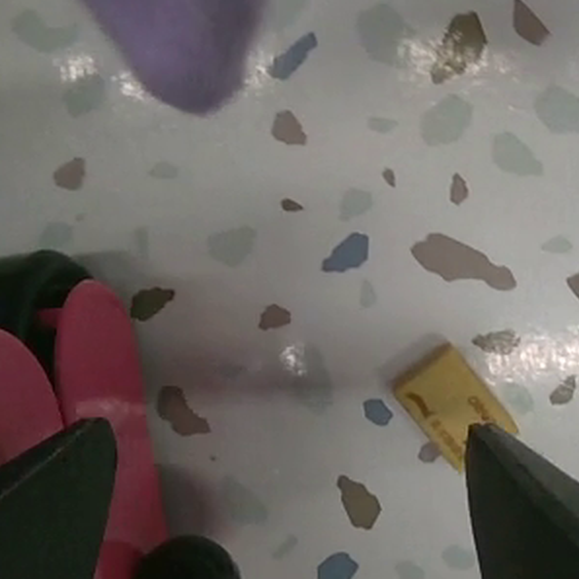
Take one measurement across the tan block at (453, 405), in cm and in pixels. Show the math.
Actual span ≈ 2.3 cm
Opposite edges: (422, 431), (484, 380)
Span in the image = sqrt((484 - 422)^2 + (431 - 380)^2) = 80 px
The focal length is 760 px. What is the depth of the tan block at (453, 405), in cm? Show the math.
Distance from the camera = focal length * actual span / span in the image = 760 * 2.3 / 80 = 21.8 cm
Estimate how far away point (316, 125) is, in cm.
21.7
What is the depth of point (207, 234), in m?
0.23
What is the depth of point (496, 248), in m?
0.22
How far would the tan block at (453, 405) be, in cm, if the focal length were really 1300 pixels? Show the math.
Distance from the camera = focal length * actual span / span in the image = 1300 * 2.3 / 80 = 37.4 cm
